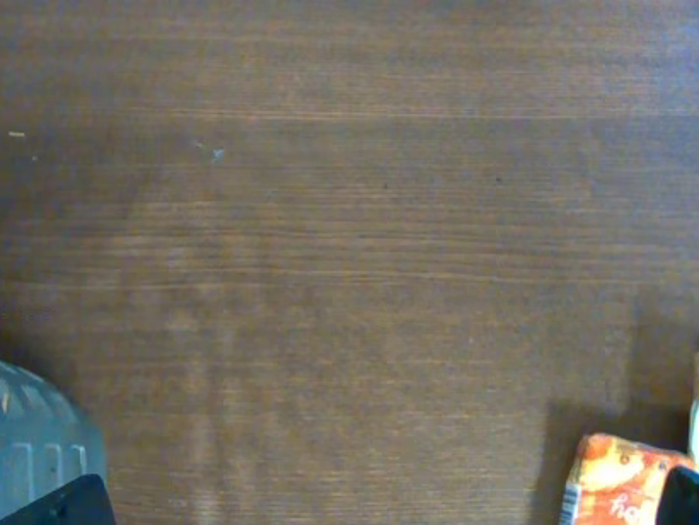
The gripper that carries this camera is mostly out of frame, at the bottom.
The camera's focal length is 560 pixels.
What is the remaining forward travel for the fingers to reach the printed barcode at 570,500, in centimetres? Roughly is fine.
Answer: 14
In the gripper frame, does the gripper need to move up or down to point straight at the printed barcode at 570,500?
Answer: down
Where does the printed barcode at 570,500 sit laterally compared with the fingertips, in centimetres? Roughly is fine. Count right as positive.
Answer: 9
